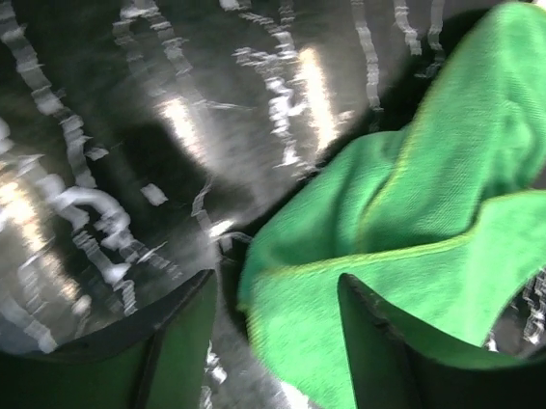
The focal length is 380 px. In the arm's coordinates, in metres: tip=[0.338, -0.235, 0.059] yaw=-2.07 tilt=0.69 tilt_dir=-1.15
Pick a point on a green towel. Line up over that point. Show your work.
Green towel: pixel (425, 209)
Where the gripper would land: (235, 244)
Offset right in the image ≈ 0.099 m
Offset up in the image ≈ 0.014 m
Image right, in the arm's axes = (cos(yaw), sin(yaw)) = (cos(-2.07), sin(-2.07)) = (-0.479, -0.878)
Image up, in the arm's axes = (-sin(yaw), cos(yaw)) = (0.878, -0.479)
Move = offset right * image right + offset up * image up = 0.099 * (-0.479, -0.878) + 0.014 * (0.878, -0.479) = (-0.035, -0.094) m
Goal = tip + move = (0.338, -0.235) + (-0.035, -0.094) = (0.303, -0.329) m
Distance to move = sqrt((-0.035)^2 + (-0.094)^2) = 0.100 m
Lined up before the move (within 0.02 m)? 0.100 >= 0.02, so no
